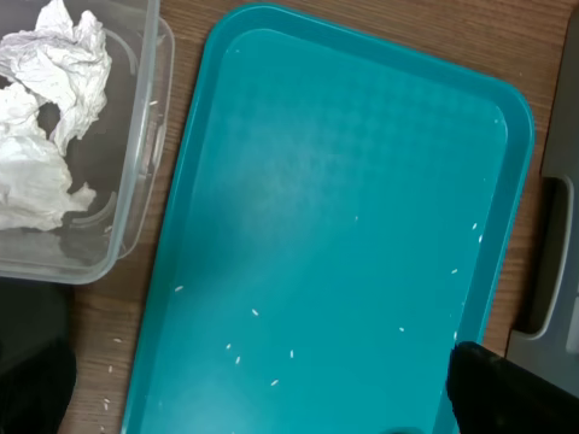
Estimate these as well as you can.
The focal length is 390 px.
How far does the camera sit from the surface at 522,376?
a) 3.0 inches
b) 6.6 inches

a

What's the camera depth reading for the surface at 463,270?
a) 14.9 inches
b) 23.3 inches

a

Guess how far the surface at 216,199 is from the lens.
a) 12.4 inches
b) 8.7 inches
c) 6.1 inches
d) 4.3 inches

a

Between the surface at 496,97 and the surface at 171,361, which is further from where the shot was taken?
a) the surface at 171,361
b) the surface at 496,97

b

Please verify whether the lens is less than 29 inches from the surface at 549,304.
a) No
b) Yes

b

